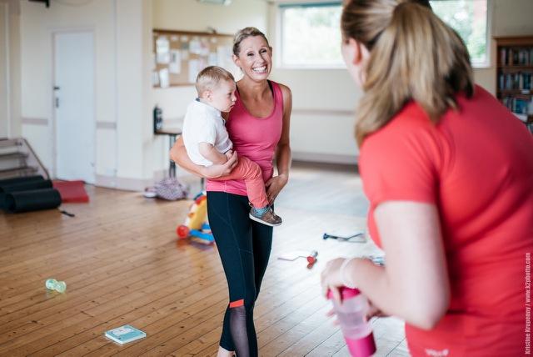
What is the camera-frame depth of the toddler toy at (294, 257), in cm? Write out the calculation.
Edge pixels: (277, 259), (317, 257)
Physical span parallel to the image plane ≈ 32.0 cm
Span in pixels = √((317 - 277)² + (259 - 257)²) = 40 px
Focal length ≈ 650 px
Distance = focal length · physical span / span in pixels = 650 · 32.0 / 40 = 520.0 cm
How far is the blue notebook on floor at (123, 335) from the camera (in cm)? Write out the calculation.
Edge pixels: (104, 333), (146, 335)
Physical span parallel to the image plane ≈ 22.7 cm
Span in pixels = √((146 - 104)² + (335 - 333)²) = 42 px
Distance = focal length · physical span / span in pixels = 650 · 22.7 / 42 = 351.3 cm
